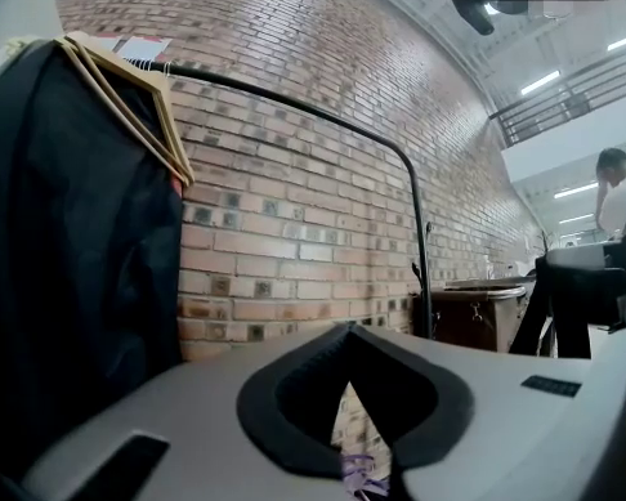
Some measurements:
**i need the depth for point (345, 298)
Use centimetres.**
66.4 cm.

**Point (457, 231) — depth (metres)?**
1.038 m.

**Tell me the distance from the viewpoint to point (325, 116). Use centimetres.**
46.2 cm.

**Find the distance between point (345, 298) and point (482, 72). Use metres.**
6.228 m.

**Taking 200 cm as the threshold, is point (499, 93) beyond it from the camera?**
Yes.

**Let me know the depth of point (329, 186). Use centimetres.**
68.3 cm.

